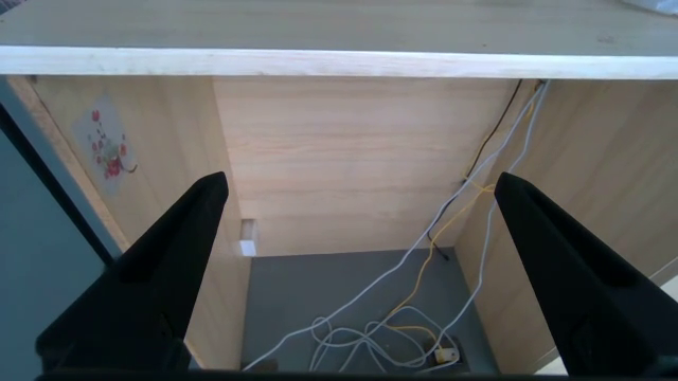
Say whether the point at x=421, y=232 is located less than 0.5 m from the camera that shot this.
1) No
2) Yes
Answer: 1)
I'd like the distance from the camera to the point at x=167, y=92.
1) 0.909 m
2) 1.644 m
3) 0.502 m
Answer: 3)
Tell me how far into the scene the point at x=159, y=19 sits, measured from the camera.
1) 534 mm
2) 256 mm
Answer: 2)
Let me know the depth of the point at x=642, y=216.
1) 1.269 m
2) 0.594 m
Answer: 2)
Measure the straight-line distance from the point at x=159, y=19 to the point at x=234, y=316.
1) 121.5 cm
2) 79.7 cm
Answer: 2)
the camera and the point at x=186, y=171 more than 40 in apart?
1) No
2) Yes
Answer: 1)
